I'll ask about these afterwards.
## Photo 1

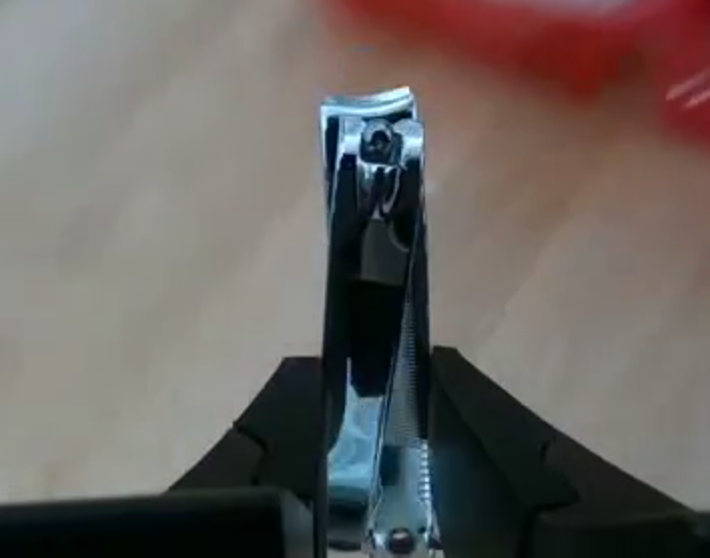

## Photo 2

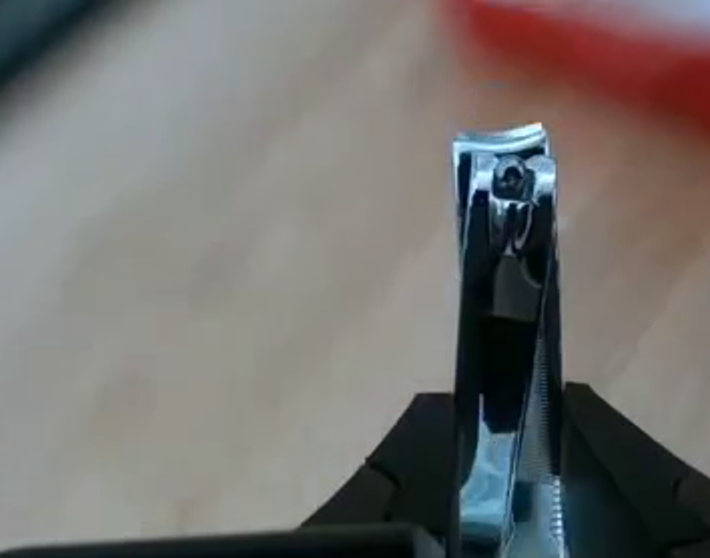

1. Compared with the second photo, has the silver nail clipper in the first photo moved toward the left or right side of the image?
left
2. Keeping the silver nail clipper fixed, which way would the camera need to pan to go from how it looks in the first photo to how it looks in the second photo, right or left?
left
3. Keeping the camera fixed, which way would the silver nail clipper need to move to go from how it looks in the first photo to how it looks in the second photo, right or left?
right
